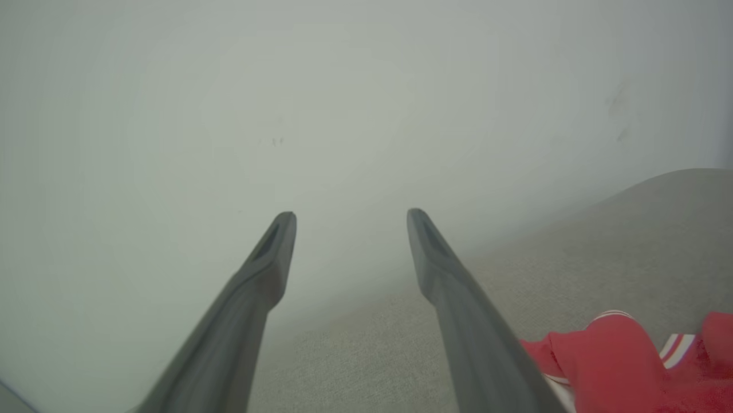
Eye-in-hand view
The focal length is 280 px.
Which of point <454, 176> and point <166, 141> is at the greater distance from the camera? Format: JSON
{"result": "point <454, 176>"}
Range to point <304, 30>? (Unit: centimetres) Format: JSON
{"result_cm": 43.7}
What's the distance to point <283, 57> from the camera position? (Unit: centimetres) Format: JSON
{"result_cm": 44.1}
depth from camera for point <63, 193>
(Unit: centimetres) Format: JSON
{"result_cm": 41.6}
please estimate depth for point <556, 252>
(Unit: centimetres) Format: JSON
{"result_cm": 39.7}
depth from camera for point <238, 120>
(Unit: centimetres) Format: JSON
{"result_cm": 45.0}
